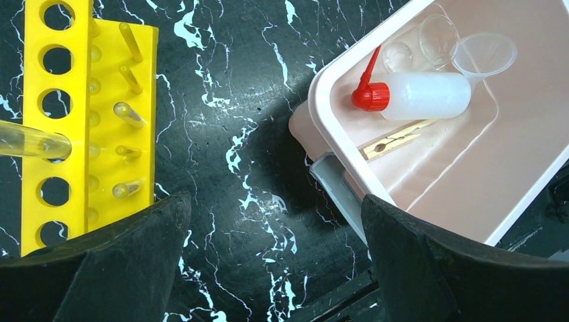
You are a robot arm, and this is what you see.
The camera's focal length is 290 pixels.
> I want to know how far the point at (328, 96) is from the camera. In centimetres, please. Reply in plain English.
The point at (328, 96) sits about 21 centimeters away.
> Find the depth of the point at (453, 159). In centimetres, please. Reply in plain English.
Maybe 37 centimeters.
> how far away is the point at (113, 247) from the camera in this shot
In centimetres, please. Reply in plain English.
I'd say 8 centimeters.
> Please estimate how far the point at (242, 112) lies from the point at (172, 113). In centimetres, please. Reply in plain English.
Close to 8 centimeters.
> In terms of distance to the camera, which is greater: the point at (361, 180) or the point at (242, 112)? Reply in plain English.
the point at (242, 112)
> What's the z-distance of the point at (311, 65) from the camera (centimetres)? Reply in plain English.
It's about 36 centimeters away.
